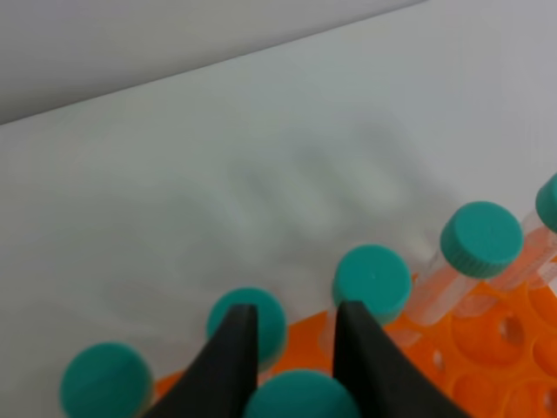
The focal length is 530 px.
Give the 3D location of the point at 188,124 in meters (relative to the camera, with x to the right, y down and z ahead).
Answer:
(-0.062, -0.057, 0.368)

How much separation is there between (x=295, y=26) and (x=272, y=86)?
0.218 feet

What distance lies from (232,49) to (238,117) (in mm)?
73

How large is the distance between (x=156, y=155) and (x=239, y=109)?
69mm

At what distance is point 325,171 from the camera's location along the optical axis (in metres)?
0.355

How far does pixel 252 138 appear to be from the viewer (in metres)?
0.365

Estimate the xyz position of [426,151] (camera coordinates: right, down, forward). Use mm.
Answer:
(103, -38, 368)

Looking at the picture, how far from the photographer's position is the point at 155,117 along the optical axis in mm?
370

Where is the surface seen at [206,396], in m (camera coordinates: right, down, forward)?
(-0.011, 0.029, 0.080)

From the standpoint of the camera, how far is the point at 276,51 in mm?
411

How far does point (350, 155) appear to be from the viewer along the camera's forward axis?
14.29 inches

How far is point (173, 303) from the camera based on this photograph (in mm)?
304

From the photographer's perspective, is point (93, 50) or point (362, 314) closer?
point (362, 314)

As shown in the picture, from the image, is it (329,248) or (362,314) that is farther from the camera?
(329,248)

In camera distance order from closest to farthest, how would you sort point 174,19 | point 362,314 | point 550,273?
point 362,314 < point 550,273 < point 174,19

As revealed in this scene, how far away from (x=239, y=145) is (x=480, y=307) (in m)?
0.184

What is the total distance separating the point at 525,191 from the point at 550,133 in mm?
59

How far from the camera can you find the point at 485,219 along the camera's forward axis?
205 mm

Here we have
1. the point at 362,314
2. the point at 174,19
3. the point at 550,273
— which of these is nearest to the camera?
the point at 362,314

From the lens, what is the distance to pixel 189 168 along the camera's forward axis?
35.0cm

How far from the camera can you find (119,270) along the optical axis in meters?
0.312

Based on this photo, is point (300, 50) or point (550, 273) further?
point (300, 50)

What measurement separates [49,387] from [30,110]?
20.4 cm
